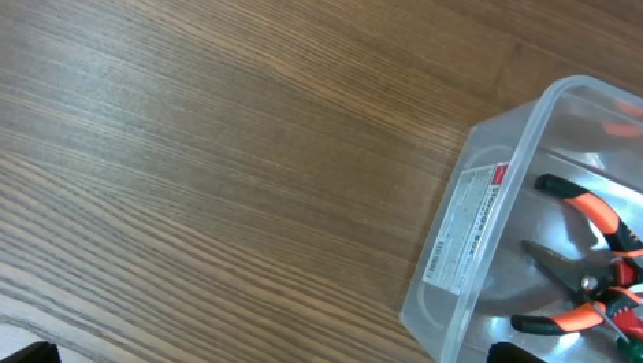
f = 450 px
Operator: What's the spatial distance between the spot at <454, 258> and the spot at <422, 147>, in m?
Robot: 0.097 m.
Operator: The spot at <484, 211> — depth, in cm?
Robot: 25.2 cm.
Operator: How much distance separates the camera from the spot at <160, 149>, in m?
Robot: 0.302 m.
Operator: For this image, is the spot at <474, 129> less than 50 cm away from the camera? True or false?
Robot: True.
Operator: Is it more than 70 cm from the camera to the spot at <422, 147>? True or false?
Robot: False.
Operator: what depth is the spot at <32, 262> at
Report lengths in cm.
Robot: 28.4 cm.
